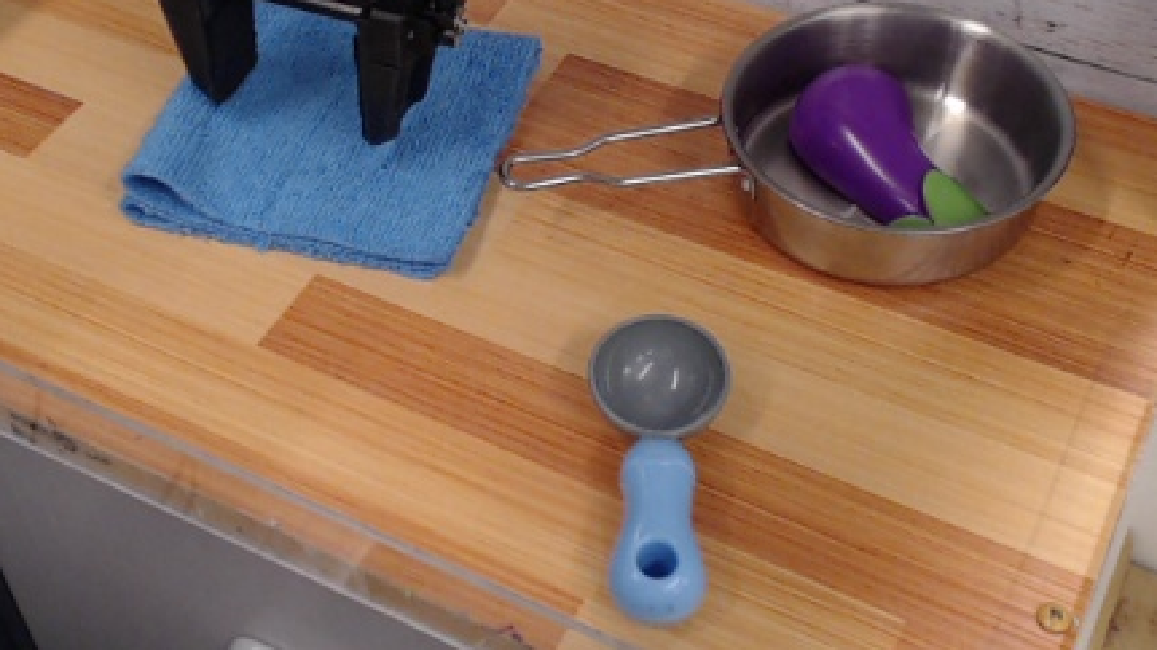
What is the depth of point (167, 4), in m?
0.48
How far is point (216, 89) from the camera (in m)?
0.50
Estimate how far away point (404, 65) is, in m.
0.46
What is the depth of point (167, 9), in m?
0.48
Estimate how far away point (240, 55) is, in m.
0.51
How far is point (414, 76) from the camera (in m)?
0.49
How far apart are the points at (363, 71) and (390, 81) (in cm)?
0.8
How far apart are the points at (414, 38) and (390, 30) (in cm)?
1.1
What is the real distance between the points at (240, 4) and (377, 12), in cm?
6.9
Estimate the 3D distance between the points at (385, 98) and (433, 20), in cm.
2.9
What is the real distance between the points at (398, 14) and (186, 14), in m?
0.07
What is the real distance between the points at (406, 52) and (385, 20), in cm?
1.2
